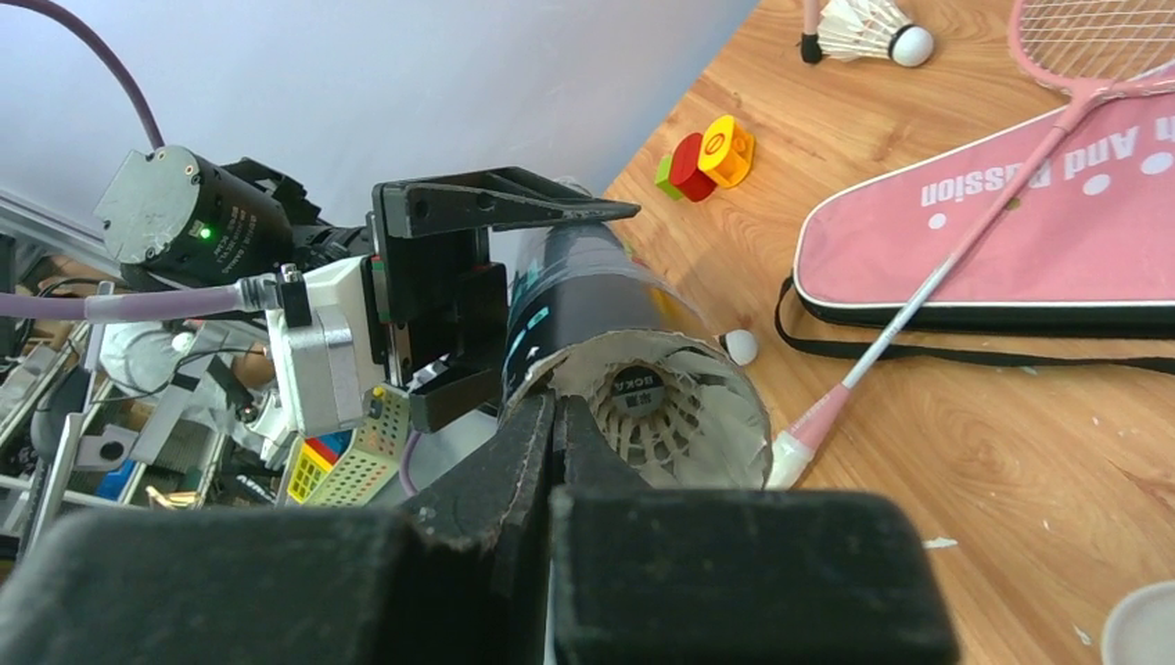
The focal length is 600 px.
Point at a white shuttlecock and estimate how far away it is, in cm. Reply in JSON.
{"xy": [866, 28], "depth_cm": 46.0}
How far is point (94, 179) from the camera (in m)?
0.643
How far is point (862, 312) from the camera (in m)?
0.380
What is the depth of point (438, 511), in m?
0.075
